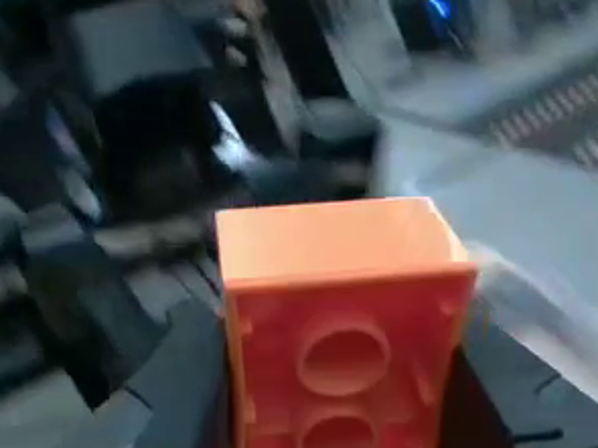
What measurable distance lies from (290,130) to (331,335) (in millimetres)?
195

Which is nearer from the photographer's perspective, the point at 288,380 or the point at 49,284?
the point at 288,380

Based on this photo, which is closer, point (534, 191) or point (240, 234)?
point (240, 234)

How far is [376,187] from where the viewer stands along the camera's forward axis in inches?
11.03

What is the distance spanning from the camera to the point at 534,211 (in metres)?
2.705

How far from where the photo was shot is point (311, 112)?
0.268 meters

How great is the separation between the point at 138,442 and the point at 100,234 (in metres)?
0.191

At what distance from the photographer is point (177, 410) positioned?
0.074m

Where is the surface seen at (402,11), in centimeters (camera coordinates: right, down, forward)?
(76.4, -160.5, 505.5)

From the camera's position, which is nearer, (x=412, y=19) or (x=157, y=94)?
(x=157, y=94)

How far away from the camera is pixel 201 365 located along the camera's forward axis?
0.274 ft

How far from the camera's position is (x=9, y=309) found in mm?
244

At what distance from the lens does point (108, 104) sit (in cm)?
21.8

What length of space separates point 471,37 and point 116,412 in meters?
5.379

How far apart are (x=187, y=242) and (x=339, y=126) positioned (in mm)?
75

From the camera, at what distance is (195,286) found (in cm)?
25.6

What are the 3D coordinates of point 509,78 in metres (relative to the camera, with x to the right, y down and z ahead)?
(1.306, -0.915, 4.264)

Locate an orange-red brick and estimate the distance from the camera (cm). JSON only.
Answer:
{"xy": [343, 382], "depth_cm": 8.8}
